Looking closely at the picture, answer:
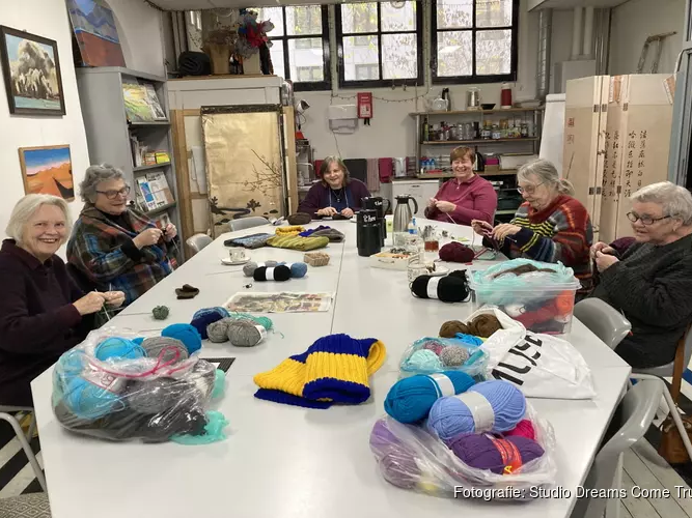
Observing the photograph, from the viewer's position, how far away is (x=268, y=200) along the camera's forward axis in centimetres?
568

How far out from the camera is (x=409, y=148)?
7.29 metres

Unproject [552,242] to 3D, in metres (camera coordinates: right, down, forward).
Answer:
(0.99, -0.08, 2.70)

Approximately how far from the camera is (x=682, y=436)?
2.26 meters

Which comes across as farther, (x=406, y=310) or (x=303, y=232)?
(x=303, y=232)

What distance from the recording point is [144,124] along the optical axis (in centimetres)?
482

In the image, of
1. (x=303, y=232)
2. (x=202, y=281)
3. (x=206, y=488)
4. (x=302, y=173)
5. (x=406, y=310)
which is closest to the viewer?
(x=206, y=488)

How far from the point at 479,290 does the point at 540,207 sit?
4.49 ft

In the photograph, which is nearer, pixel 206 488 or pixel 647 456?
pixel 206 488

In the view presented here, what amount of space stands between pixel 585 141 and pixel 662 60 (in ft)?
4.17

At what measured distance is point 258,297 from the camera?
2307mm

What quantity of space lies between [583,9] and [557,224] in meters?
4.99

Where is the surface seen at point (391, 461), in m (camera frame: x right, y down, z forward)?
(0.09, 0.39, 1.06)

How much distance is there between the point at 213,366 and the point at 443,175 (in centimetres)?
586

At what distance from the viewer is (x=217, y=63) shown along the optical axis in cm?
555

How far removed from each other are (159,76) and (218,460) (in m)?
4.95

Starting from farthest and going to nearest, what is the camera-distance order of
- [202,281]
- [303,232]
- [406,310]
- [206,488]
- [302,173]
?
[302,173] > [303,232] > [202,281] > [406,310] > [206,488]

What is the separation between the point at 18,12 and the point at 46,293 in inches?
83.6

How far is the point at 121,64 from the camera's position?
15.6ft

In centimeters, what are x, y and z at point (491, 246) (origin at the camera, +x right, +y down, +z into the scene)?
(77, -7, 296)

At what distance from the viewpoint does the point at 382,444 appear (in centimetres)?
110

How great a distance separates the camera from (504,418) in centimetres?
108
